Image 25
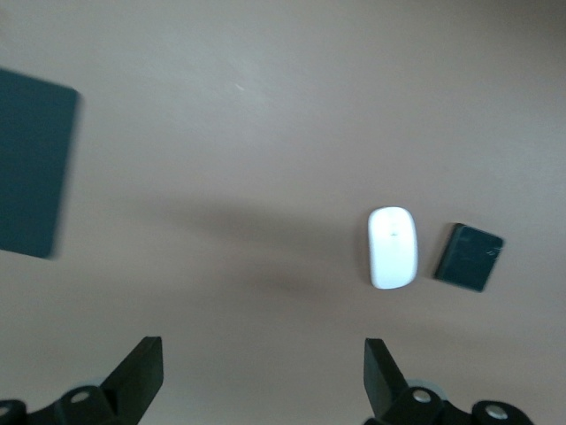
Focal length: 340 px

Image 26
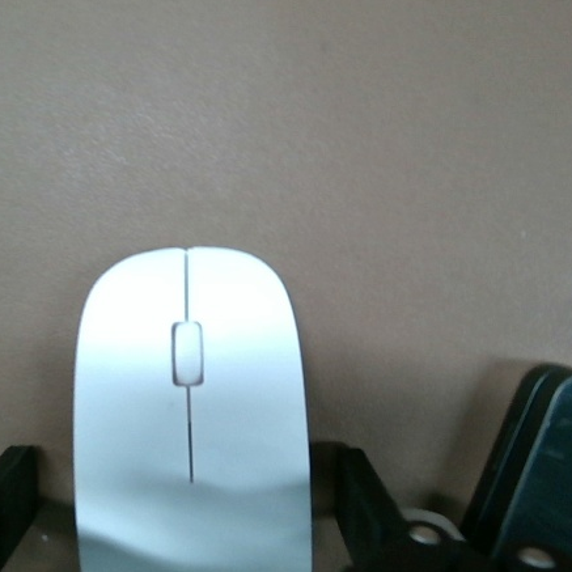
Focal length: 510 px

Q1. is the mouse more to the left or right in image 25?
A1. right

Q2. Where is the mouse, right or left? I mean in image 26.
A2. left

